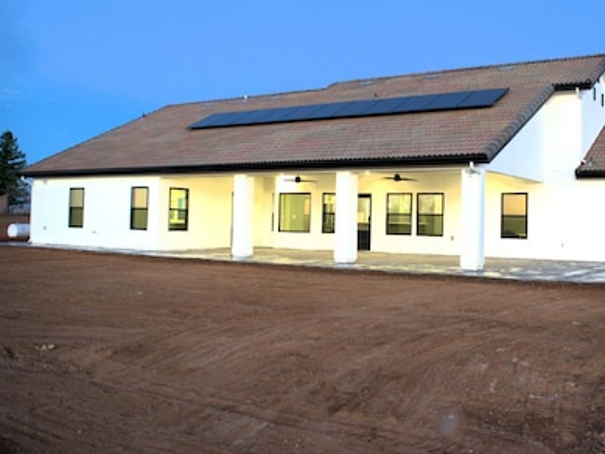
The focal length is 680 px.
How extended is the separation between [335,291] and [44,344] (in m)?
5.81

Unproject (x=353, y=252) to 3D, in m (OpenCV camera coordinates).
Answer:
(1.40, 0.69, 18.40)

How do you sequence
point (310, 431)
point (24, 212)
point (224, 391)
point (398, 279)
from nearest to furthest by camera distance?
point (310, 431) → point (224, 391) → point (398, 279) → point (24, 212)

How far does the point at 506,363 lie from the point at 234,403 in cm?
293

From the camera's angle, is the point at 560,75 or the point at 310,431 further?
the point at 560,75

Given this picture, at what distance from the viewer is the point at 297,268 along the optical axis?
58.4ft

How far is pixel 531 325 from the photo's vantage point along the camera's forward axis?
9.08m

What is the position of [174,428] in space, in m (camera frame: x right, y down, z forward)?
(-0.98, 1.56, 5.49)

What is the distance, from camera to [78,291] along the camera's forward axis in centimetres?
1291

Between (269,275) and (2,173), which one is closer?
(269,275)

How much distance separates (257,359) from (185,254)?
15054mm

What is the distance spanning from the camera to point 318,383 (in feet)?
21.8

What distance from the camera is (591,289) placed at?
13.0m

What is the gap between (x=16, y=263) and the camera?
60.0 ft

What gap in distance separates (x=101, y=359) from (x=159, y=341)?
0.93m

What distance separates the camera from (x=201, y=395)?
635 centimetres

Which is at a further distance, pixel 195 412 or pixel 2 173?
pixel 2 173

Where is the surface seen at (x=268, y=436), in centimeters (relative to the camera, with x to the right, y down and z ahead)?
(-25, 158, 528)

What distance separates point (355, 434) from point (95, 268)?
43.6ft

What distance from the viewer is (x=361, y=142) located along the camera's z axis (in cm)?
1906

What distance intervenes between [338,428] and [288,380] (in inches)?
55.9

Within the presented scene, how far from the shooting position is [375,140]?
61.8 feet

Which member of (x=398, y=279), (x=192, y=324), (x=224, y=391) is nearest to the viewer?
(x=224, y=391)
